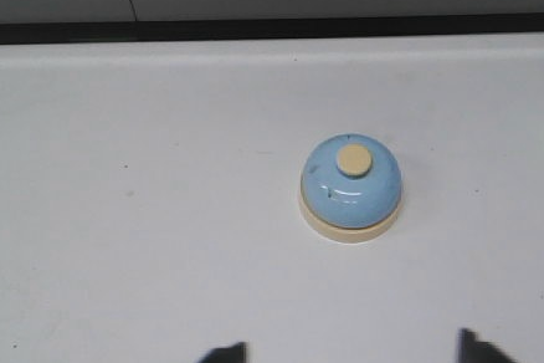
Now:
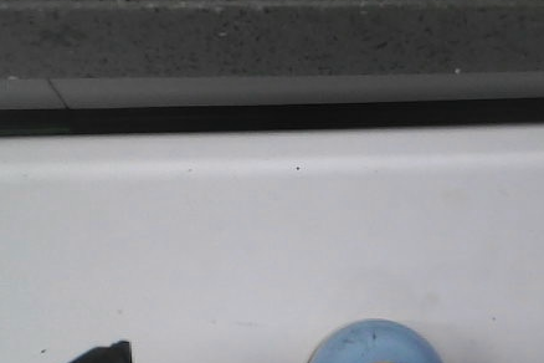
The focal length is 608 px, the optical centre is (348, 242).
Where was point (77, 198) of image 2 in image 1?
[145, 75]
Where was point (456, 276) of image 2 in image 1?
[406, 124]
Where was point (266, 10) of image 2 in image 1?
out of view
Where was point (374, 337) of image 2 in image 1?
[349, 137]
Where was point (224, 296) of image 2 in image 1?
[246, 134]
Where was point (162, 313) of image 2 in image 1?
[205, 144]
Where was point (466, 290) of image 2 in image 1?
[413, 132]
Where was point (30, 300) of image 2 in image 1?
[115, 134]
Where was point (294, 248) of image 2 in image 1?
[294, 106]
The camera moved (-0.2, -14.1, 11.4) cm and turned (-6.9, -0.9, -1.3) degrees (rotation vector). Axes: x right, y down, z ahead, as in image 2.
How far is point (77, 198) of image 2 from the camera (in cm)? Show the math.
In image 1: (145, 75)
Lens distortion: small
With the camera's turn undone = (145, 75) rotated by (6.9, 0.9, 1.3) degrees = (152, -10)
Disparity in y = -10 - 198 = -208 px
Pixels from centre = -10 - 242 = -252 px
Depth = (focal length * move down - pixels from centre * move ahead) / disparity = (608 * (-14.1) - (-252) * 11.4) / (-208) = (-8572.8 - (-2872.8)) / (-208) = -5700 / (-208) = 27.4 cm
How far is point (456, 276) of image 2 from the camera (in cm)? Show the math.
In image 1: (406, 124)
Lens distortion: small
With the camera's turn undone = (406, 124) rotated by (6.9, 0.9, 1.3) degrees = (421, 47)
Disparity in y = 47 - 276 = -229 px
Pixels from centre = 47 - 242 = -195 px
Depth = (focal length * move down - pixels from centre * move ahead) / disparity = (608 * (-14.1) - (-195) * 11.4) / (-229) = (-8572.8 - (-2223)) / (-229) = -6349.8 / (-229) = 27.7 cm
